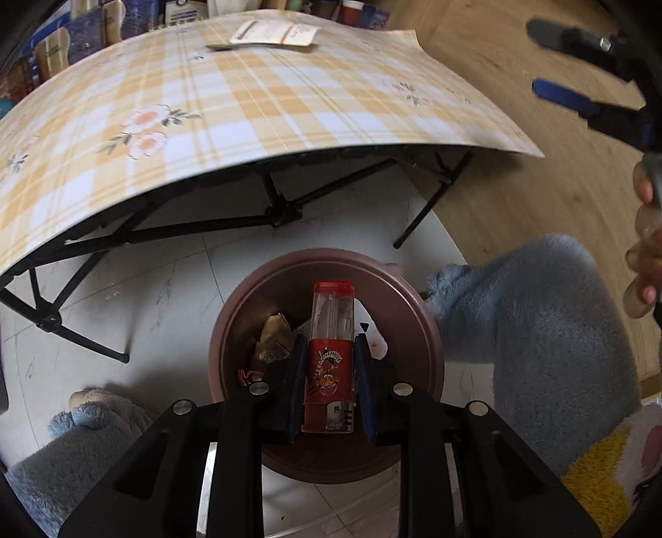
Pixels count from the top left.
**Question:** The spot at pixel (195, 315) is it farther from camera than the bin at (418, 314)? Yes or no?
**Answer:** yes

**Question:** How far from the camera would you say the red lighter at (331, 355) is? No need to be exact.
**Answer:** 114 millimeters

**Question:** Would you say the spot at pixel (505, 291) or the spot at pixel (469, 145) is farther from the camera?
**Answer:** the spot at pixel (505, 291)

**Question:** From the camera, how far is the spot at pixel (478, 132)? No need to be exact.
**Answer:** 252 millimeters

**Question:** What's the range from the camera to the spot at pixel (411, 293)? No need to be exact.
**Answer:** 297 millimeters

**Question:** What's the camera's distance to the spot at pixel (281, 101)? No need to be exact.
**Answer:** 155 millimeters

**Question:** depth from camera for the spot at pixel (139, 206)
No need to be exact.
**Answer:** 102 millimeters

